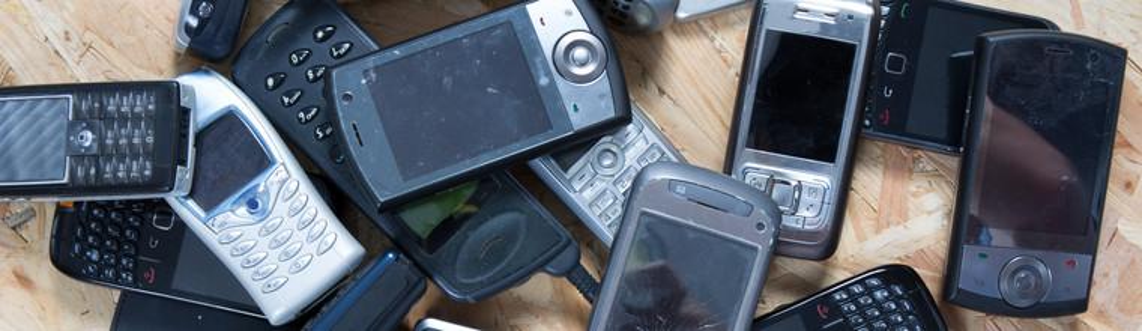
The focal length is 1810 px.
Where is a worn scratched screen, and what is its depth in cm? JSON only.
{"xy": [459, 101], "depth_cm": 68.6}
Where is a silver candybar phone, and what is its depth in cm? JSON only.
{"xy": [604, 172], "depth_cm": 71.2}
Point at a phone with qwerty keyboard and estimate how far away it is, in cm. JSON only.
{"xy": [141, 253], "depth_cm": 71.4}
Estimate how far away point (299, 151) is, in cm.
71.9
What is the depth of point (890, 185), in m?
0.722
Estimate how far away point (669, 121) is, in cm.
72.2
